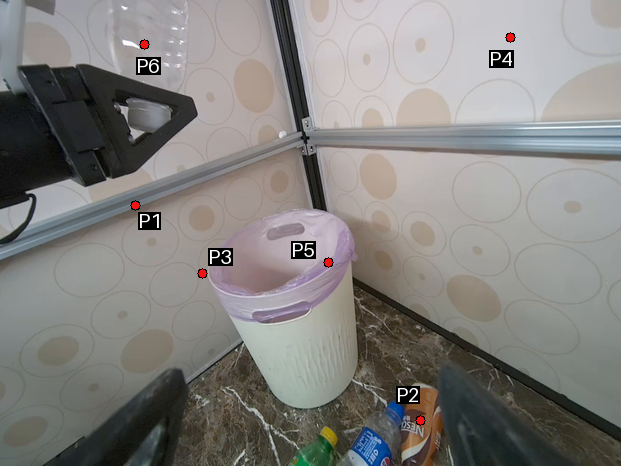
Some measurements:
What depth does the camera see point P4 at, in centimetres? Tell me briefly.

That's 32.8 cm.

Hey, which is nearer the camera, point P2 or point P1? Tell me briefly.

Point P2 is closest.

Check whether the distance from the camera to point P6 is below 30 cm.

yep

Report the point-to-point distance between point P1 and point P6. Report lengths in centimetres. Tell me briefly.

approx 37.3 cm

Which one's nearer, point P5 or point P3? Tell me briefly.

Closer: point P5

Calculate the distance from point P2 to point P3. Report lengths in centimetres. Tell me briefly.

Approximately 53.6 cm.

